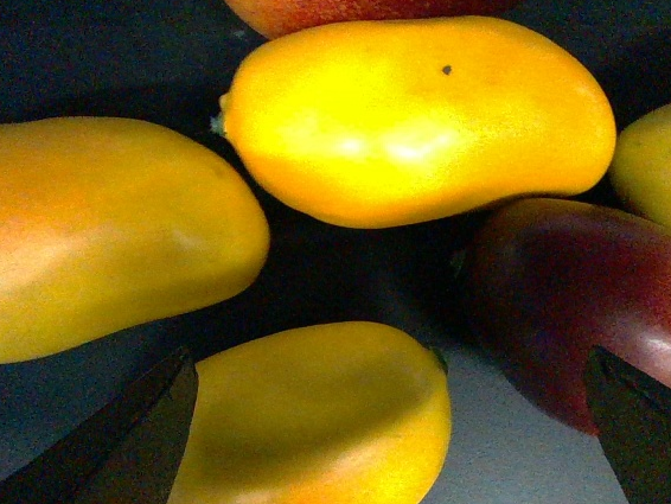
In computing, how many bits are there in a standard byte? Eight bits
Pixel (464, 273) or pixel (433, 139), farther from camera? That's pixel (464, 273).
Could you figure out which of the all-yellow mango at (317, 426) and pixel (637, 126) is farther away? Pixel (637, 126) is further.
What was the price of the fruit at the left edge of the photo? The photo cannot show that.
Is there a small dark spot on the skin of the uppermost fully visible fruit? Yes, there is.
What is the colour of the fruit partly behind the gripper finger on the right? Dark purplish red
